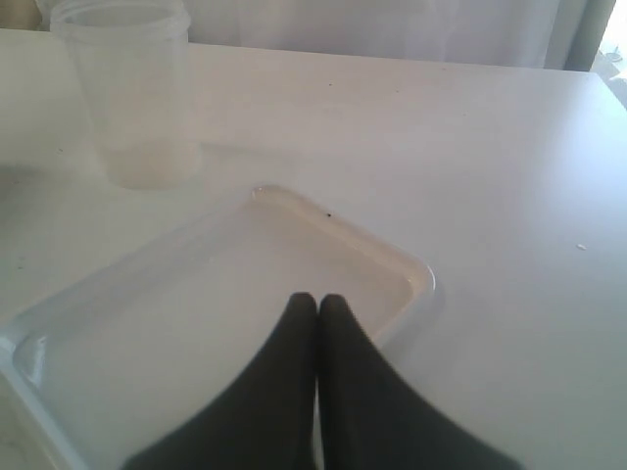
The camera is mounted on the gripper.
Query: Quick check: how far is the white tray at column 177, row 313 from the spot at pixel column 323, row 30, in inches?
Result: 21.5 inches
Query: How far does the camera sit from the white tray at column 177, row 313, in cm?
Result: 29.3 centimeters
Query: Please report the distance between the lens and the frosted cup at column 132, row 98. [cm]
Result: 32.9 centimeters
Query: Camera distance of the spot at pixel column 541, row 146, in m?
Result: 0.483 meters
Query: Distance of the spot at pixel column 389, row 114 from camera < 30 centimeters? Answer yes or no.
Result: No
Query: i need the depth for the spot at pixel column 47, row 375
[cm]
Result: 25.9 centimeters
